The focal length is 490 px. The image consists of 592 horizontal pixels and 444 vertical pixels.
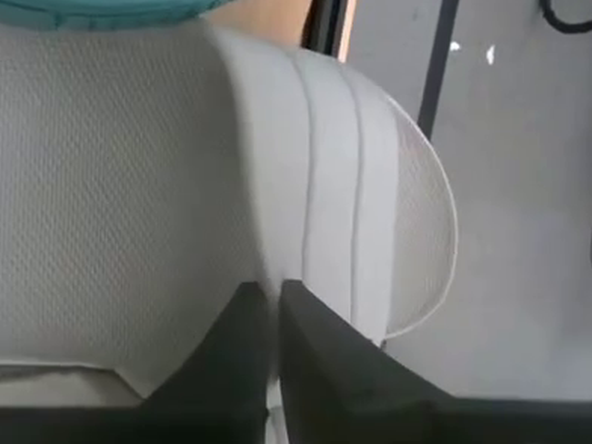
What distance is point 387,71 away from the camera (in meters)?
1.481

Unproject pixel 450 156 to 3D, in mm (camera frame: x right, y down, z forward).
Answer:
(505, -219, 1707)

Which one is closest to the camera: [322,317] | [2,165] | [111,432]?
[111,432]

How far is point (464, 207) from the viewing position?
5.927 ft

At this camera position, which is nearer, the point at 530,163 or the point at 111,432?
the point at 111,432

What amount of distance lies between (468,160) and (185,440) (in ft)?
6.025

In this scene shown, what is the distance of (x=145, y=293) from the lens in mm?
117

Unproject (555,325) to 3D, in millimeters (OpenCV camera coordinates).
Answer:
(1112, 449, 2303)

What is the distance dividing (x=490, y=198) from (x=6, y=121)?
191.7 cm

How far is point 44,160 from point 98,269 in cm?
3.0

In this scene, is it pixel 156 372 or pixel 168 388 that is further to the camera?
pixel 156 372

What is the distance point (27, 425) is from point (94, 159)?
93mm

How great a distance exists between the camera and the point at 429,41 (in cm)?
154.6

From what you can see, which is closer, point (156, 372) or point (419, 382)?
point (419, 382)

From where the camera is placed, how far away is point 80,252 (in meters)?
0.118

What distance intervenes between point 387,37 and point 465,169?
22.23 inches

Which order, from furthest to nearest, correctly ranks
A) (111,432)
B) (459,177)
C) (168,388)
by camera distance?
(459,177), (168,388), (111,432)

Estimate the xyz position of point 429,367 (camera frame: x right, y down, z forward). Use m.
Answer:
(0.488, 0.542, 1.910)

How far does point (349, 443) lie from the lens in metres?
0.060

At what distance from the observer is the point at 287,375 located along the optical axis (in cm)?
8.6

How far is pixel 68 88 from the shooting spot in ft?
0.357

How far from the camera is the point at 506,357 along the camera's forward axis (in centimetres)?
216.5

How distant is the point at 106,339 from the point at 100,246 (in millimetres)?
23
